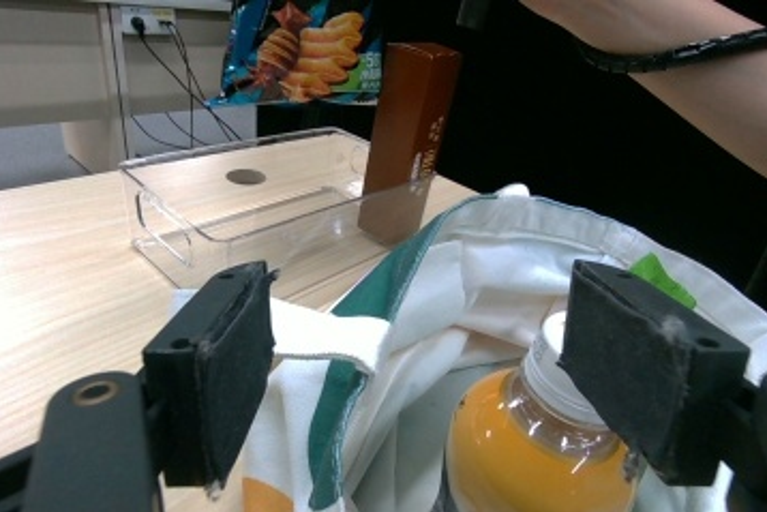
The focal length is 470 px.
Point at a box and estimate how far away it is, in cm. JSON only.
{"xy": [238, 202], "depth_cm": 50.7}
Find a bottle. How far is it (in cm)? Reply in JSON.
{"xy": [536, 459], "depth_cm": 13.6}
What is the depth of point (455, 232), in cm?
28.9
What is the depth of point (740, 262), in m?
0.885
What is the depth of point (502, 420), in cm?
14.5
